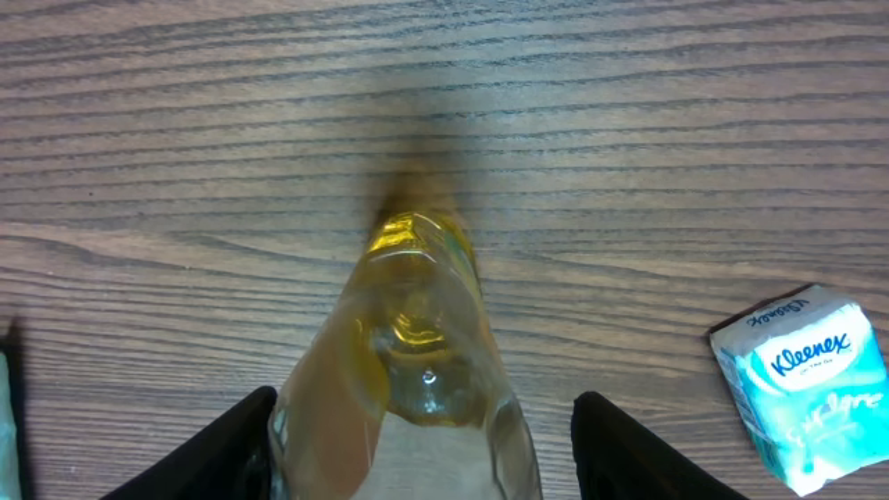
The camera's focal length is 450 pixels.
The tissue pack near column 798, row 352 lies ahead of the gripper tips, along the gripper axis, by 7.1 cm.
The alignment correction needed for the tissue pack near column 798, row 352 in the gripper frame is 14.0 cm right and 3.8 cm down.
